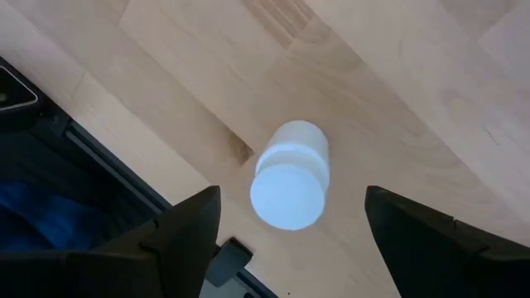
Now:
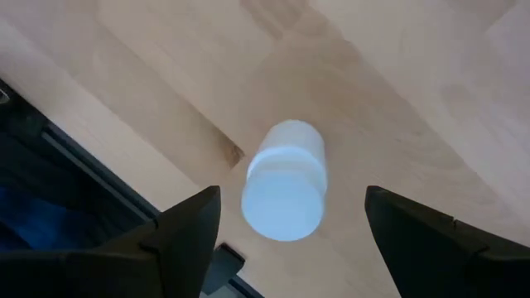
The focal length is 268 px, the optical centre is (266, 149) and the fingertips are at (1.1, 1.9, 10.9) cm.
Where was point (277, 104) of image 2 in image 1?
[283, 106]
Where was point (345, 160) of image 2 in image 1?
[348, 159]
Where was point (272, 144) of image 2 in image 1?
[279, 142]
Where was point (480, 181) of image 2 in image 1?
[479, 182]
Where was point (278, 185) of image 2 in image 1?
[284, 179]
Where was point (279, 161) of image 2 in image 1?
[286, 157]
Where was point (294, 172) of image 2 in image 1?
[298, 167]
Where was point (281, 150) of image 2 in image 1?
[288, 147]
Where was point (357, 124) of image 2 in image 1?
[359, 125]
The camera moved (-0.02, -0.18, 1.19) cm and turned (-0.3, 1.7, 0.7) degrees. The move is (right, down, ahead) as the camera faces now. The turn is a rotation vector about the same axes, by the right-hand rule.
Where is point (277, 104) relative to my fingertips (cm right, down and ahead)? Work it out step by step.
In image 1: (283, 106)
Lens distortion: small
Without the rotation = (283, 106) rotated by (0.3, -1.7, -0.7) degrees = (275, 104)
Parallax in x = 275 - 277 = -2 px, too small to triangulate
Depth by eye ~ 17.3 cm
Right of the camera = (x - centre x) * depth / focal length = (277 - 266) * 17.3 / 268 = 0.7 cm
Down from the camera = (y - centre y) * depth / focal length = (104 - 149) * 17.3 / 268 = -2.9 cm
From the fingertips = (right, down, depth) - fingertips = (0.7, -2.9, 17.3) - (1.1, 1.9, 10.9) = (-0.4, -4.8, 6.4) cm
Would the fingertips close on that exact spot? no
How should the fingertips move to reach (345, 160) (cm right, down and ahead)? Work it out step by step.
In image 1: (348, 159)
Lens distortion: small
Without the rotation = (348, 159) rotated by (0.3, -1.7, -0.7) degrees = (339, 157)
Parallax in x = 339 - 345 = -6 px, too small to triangulate
Depth by eye ~ 17.7 cm
Right of the camera = (x - centre x) * depth / focal length = (345 - 266) * 17.7 / 268 = 5.2 cm
Down from the camera = (y - centre y) * depth / focal length = (160 - 149) * 17.7 / 268 = 0.7 cm
From the fingertips = (right, down, depth) - fingertips = (5.2, 0.7, 17.7) - (1.1, 1.9, 10.9) = (4.1, -1.2, 6.8) cm
Would the fingertips close on that exact spot? no
